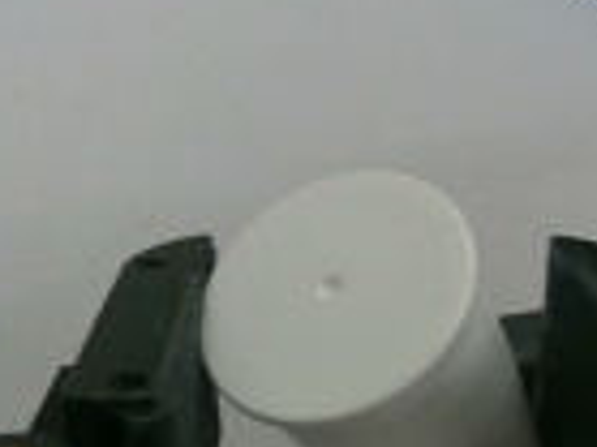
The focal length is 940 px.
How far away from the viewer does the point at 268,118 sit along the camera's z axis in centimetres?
27.9

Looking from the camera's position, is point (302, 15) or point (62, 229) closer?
point (62, 229)

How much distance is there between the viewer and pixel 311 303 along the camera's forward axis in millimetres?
91

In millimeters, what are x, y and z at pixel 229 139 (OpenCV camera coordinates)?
(-19, -23, 262)

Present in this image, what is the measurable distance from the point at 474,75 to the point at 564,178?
0.057 m

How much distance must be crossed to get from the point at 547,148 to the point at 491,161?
0.041 meters

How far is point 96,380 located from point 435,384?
3.1cm

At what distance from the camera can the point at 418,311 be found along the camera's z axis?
86 mm

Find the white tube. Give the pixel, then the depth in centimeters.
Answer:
(371,350), 8.6 centimeters

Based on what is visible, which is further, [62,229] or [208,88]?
[208,88]

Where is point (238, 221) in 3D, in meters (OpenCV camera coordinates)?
(-0.015, 0.000, 0.238)

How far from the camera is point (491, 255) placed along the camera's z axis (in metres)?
0.284

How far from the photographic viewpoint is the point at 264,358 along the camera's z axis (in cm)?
8.9

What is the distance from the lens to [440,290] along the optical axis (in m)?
0.087

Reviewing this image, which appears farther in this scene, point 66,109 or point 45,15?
point 45,15

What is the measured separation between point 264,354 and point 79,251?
12.4 cm

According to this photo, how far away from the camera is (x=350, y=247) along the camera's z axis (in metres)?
0.094

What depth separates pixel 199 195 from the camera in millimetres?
239
